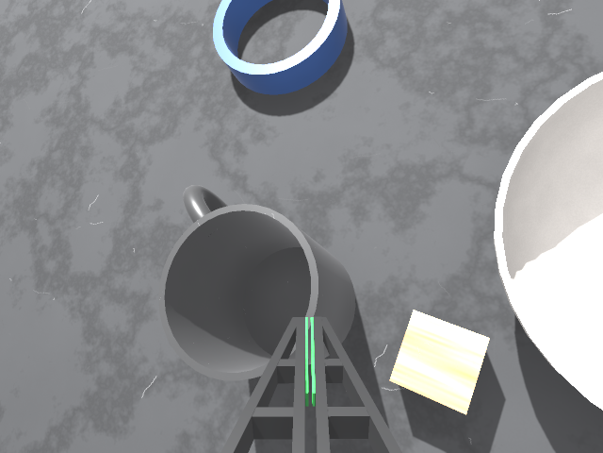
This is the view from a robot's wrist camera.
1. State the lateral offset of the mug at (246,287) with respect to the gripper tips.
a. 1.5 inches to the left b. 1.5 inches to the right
a
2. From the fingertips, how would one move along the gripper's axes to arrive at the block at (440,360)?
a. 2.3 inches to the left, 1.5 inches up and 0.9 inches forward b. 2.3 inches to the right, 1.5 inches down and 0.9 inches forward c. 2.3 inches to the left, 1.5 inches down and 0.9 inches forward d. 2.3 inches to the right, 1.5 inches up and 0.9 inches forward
b
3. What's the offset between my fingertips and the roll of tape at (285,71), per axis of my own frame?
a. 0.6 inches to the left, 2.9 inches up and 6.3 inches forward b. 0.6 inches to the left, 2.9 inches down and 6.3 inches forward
a
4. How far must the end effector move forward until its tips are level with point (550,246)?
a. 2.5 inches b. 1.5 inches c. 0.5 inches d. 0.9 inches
a
